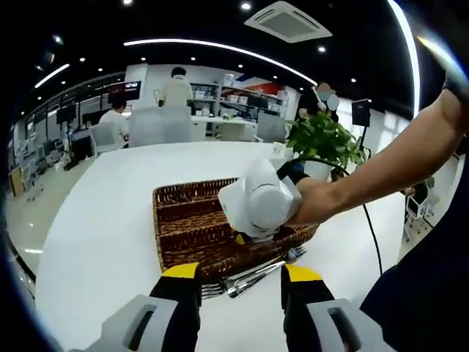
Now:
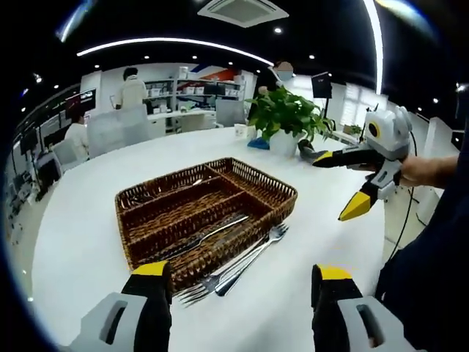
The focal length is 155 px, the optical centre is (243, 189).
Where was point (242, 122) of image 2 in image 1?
[281, 140]
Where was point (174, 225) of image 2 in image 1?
[205, 229]
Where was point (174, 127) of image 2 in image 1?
[214, 132]
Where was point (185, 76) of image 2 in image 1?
[230, 84]
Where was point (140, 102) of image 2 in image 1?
[184, 102]
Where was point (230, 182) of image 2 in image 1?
hidden
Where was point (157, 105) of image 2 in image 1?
[200, 108]
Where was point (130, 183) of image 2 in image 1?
[168, 182]
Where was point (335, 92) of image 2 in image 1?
[374, 120]
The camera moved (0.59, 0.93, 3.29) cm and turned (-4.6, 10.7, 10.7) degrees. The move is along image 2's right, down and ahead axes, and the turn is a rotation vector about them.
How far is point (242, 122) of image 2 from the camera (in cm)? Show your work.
In image 1: (281, 140)
Lens distortion: too large to triangulate
Depth by eye ≈ 203.1 cm
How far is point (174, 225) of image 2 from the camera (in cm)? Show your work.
In image 1: (205, 229)
Lens distortion: too large to triangulate
Depth by eye ≈ 22.7 cm
